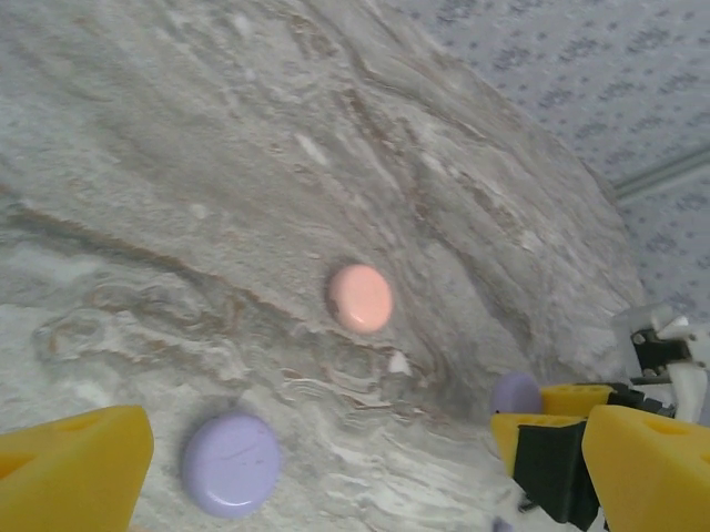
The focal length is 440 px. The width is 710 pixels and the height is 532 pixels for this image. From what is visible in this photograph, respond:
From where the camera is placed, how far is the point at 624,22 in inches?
21.56

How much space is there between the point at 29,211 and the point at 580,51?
651 mm

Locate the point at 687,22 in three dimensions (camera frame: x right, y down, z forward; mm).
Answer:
(416, -311, 549)

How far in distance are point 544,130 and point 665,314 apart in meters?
0.527

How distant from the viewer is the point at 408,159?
423mm

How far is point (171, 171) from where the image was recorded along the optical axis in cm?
26.1

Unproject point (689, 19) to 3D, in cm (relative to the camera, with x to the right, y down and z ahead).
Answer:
(41.6, -31.3, 54.6)

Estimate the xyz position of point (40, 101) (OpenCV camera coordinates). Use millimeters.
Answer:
(-169, -87, 227)

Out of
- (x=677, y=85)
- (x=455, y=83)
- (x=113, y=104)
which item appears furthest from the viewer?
(x=677, y=85)

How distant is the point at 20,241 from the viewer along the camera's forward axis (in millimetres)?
202

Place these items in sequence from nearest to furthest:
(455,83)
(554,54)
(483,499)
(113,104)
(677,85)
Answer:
(113,104) < (483,499) < (455,83) < (554,54) < (677,85)

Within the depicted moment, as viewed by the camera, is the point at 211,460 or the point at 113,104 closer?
the point at 211,460

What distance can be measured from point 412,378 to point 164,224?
206 millimetres

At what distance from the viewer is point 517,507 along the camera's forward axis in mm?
363

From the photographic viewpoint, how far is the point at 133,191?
0.243 metres

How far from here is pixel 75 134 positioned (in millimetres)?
232

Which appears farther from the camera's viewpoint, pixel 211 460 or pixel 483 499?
pixel 483 499

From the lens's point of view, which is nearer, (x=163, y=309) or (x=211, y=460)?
(x=211, y=460)

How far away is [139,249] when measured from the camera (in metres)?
0.235

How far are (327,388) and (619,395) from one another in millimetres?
193

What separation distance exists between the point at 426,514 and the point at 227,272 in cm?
21.5

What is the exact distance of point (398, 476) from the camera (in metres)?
0.297

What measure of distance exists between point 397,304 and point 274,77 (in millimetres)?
205
